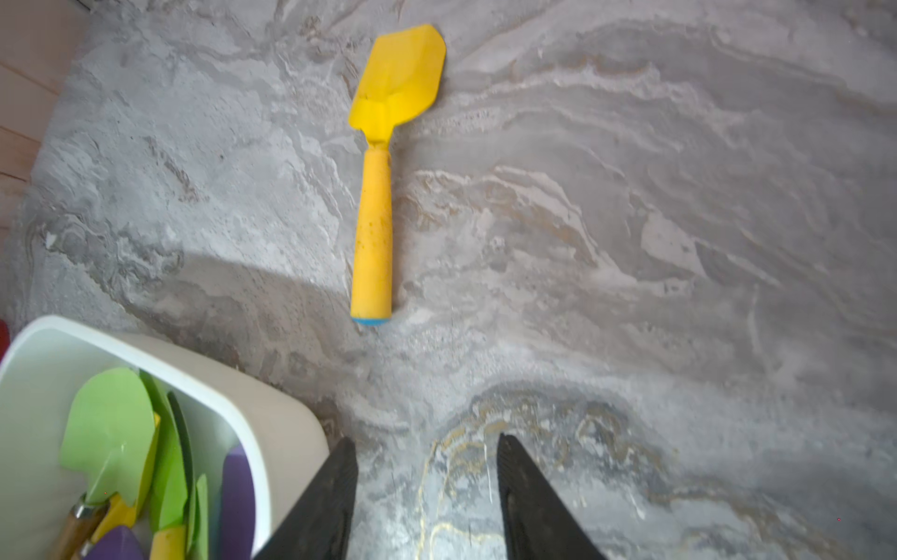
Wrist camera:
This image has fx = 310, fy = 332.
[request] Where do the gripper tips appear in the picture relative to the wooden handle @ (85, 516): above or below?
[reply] The gripper tips appear above the wooden handle @ (85, 516) in the picture.
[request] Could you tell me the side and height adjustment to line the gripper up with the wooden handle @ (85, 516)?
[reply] Translate 25.6 cm to the left and 16.5 cm down.
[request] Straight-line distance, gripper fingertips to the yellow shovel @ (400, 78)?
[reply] The gap is 20.1 cm.
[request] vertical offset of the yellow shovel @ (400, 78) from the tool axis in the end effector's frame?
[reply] For the arm to point straight at the yellow shovel @ (400, 78), its up/down shift in the gripper's own frame is 10.4 cm up.
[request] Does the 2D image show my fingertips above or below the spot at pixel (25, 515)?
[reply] The fingertips appear above the spot at pixel (25, 515) in the 2D image.
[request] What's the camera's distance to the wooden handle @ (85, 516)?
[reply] It's about 23.2 cm away.
